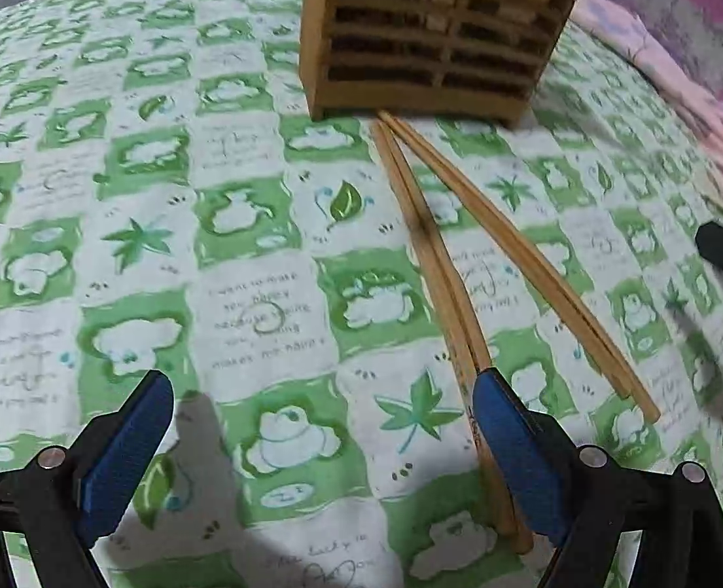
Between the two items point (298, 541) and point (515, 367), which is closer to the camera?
point (298, 541)

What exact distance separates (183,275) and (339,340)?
0.209ft

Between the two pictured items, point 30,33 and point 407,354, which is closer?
point 407,354

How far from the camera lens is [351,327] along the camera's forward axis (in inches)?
5.75

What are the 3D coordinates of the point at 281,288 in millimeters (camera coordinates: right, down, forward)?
(-30, -2, 148)

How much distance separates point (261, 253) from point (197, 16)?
0.806ft

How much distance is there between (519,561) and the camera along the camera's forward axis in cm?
11.3

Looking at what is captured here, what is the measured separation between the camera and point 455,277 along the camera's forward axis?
164 mm

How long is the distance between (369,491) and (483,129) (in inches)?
8.41

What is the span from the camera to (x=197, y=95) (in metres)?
0.196

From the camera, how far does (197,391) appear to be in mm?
122

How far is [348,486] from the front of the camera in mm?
118

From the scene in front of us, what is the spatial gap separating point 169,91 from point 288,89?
0.072 m

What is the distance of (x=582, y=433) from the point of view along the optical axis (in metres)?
0.143

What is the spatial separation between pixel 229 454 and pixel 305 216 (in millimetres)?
100

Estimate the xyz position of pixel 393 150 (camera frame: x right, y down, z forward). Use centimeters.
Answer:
(1.7, -7.3, 19.8)

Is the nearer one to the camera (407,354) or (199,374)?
(199,374)

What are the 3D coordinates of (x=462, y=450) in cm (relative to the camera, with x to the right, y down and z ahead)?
(3.6, 5.5, 13.2)

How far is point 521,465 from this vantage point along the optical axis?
0.084 m

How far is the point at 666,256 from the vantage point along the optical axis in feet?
0.693

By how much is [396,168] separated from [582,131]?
18.2 centimetres

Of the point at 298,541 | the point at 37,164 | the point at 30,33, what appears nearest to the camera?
the point at 298,541

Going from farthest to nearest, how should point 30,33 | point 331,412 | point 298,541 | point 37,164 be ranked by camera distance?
point 30,33 → point 37,164 → point 331,412 → point 298,541
